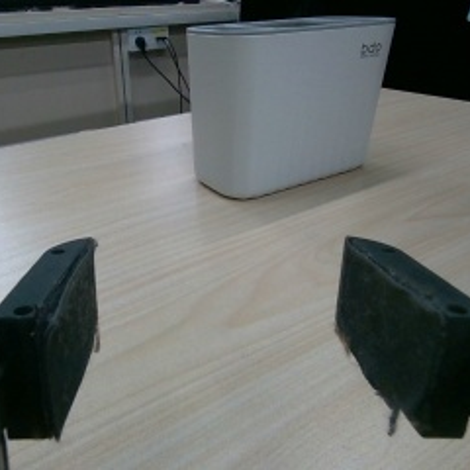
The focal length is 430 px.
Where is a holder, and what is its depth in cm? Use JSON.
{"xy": [288, 96], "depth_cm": 27.8}
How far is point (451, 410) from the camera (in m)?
0.071
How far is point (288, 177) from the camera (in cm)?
31.2
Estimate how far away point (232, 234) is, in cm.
26.6
